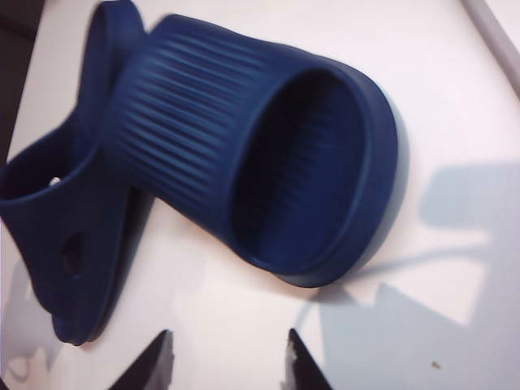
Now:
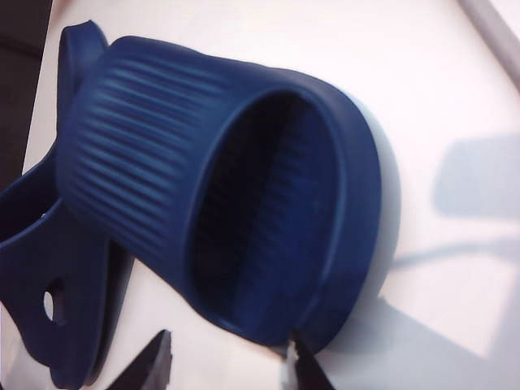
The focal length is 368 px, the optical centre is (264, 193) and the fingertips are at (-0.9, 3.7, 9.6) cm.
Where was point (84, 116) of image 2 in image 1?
[136, 80]
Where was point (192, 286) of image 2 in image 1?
[230, 227]
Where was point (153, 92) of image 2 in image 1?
[203, 62]
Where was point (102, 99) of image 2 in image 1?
[155, 66]
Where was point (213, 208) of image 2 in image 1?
[250, 165]
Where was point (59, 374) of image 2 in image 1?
[64, 326]
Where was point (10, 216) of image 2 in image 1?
[27, 176]
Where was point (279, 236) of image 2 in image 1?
[303, 191]
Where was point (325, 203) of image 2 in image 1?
[349, 164]
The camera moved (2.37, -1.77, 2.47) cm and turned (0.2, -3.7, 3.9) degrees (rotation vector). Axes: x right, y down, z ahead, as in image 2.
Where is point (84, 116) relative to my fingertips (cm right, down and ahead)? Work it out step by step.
Same point in image 1: (136, 80)
Lens distortion: small
Without the rotation = (136, 80) rotated by (-0.2, 3.7, -3.9) degrees = (155, 92)
Parallax in x = 155 - 84 = 71 px
Pixels from centre = 155 - 264 = -109 px
Depth = (focal length * move right - pixels from centre * move ahead) / parallax = (368 * 2.37 - (-109) * 2.47) / 71 = (872.16 - (-269.23)) / 71 = 1141.39 / 71 = 16.1 cm
Right of the camera = (x - centre x) * depth / focal length = (84 - 264) * 16.1 / 368 = -7.9 cm
Down from the camera = (y - centre y) * depth / focal length = (116 - 193) * 16.1 / 368 = -3.4 cm
Offset = (right, down, depth) - fingertips = (-7.9, -3.4, 16.1) - (-0.9, 3.7, 9.6) = (-7.0, -7.1, 6.5) cm
Between the fingers? no
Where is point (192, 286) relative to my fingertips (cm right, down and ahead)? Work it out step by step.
Same point in image 1: (230, 227)
Lens distortion: small
Without the rotation = (230, 227) rotated by (-0.2, 3.7, -3.9) degrees = (256, 230)
Parallax in x = 256 - 192 = 64 px
Pixels from centre = 256 - 264 = -8 px
Depth = (focal length * move right - pixels from centre * move ahead) / parallax = (368 * 2.37 - (-8) * 2.47) / 64 = (872.16 - (-19.76)) / 64 = 891.92 / 64 = 13.9 cm
Right of the camera = (x - centre x) * depth / focal length = (192 - 264) * 13.9 / 368 = -2.7 cm
Down from the camera = (y - centre y) * depth / focal length = (286 - 193) * 13.9 / 368 = 3.5 cm
Offset = (right, down, depth) - fingertips = (-2.7, 3.5, 13.9) - (-0.9, 3.7, 9.6) = (-1.8, -0.2, 4.3) cm
Between the fingers? no
